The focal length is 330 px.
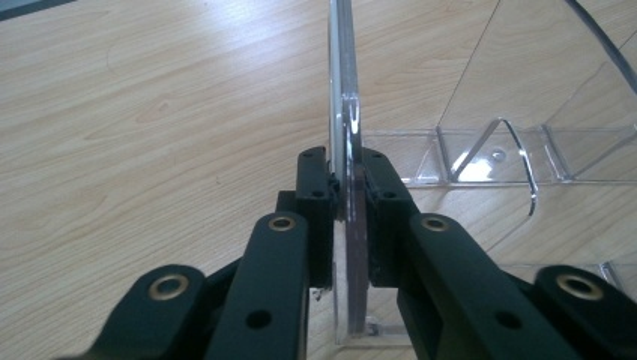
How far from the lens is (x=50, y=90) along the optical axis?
277mm

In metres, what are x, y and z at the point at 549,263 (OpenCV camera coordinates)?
(0.137, 0.050, 0.190)

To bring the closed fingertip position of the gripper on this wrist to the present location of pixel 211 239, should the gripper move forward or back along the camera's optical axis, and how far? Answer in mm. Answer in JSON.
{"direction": "forward", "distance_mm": 91}

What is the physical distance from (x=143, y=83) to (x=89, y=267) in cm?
15.9

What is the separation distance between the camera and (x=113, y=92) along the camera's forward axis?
0.896 ft

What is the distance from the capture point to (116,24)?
0.32 m

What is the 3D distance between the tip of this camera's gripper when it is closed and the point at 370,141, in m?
0.13

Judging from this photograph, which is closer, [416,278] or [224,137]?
[416,278]

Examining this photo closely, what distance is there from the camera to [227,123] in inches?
9.90

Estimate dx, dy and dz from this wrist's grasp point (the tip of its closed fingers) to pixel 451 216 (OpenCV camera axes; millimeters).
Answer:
(75, 17, 94)

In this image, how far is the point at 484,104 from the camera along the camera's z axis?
0.25 m

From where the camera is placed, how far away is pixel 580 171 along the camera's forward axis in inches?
8.64

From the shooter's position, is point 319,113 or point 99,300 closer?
point 99,300

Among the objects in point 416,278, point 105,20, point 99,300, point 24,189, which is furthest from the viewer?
point 105,20

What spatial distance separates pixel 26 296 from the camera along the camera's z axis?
189 mm

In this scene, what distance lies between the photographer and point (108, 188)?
0.738 ft

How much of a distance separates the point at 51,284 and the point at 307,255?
0.670 feet

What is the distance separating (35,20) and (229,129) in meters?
0.26

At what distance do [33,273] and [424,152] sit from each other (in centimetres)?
26.2

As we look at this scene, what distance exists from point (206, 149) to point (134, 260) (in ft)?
0.29

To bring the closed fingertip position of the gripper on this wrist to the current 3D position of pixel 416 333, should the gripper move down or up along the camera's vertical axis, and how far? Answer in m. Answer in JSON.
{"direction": "down", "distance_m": 0.027}

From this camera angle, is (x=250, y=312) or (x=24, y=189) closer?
(x=250, y=312)

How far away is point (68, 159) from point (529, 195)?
32.6 cm

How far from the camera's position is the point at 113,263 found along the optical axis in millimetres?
197

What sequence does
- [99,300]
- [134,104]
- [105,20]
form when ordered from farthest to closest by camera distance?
[105,20]
[134,104]
[99,300]

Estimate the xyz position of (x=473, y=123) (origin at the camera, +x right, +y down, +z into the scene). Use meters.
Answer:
(0.119, -0.042, 0.244)

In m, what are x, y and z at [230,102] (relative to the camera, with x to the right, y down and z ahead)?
(-0.070, -0.062, 0.262)
